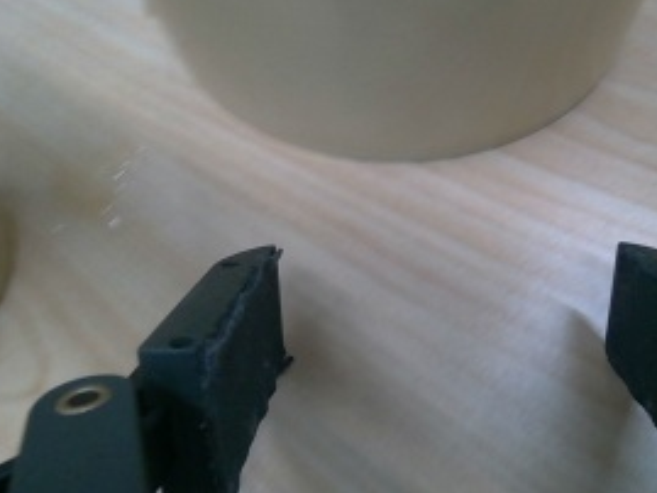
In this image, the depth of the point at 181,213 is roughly 0.128 m.
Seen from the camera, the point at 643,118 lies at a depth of 0.126 m.
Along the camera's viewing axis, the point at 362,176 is 0.127 m out.
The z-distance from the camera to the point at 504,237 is 0.115 m.
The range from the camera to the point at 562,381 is 0.099 m.
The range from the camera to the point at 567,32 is 0.102 m.
